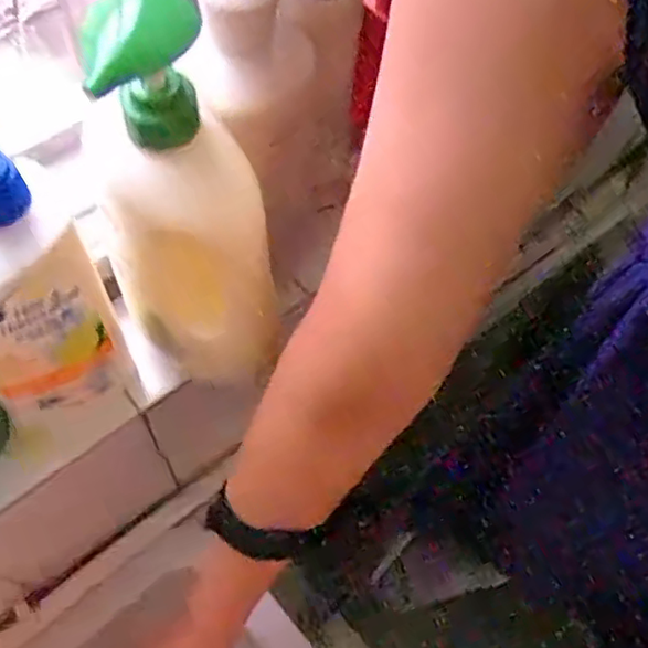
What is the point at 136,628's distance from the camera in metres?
0.657

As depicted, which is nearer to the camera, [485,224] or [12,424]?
[485,224]

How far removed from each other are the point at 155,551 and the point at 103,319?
0.303 m

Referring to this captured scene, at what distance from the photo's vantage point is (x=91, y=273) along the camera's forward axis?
408 mm

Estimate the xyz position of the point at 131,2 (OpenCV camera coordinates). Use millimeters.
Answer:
(-77, -128, 297)

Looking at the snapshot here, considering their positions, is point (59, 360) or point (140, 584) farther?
point (140, 584)

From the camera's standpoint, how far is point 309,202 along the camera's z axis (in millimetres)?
526

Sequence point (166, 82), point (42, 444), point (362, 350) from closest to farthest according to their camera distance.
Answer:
point (166, 82) < point (362, 350) < point (42, 444)

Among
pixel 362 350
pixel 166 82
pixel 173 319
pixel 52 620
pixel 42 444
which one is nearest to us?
pixel 166 82

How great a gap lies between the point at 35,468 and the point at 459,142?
353 millimetres

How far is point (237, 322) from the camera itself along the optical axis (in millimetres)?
445

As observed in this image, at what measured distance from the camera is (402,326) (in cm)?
35.8

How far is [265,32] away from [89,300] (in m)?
0.175

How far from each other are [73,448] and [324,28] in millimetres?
312

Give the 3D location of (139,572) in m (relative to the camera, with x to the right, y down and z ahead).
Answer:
(-0.168, 0.227, 0.650)

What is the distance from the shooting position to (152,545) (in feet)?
2.142

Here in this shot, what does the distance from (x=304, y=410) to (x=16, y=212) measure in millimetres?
173

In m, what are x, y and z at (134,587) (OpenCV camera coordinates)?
(-0.173, 0.241, 0.650)

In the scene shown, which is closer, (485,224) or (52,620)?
(485,224)

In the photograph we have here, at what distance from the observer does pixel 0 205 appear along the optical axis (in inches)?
13.63

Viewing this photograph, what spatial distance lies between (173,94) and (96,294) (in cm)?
13.8

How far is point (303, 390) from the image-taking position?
0.371 meters

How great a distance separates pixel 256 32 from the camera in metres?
0.374
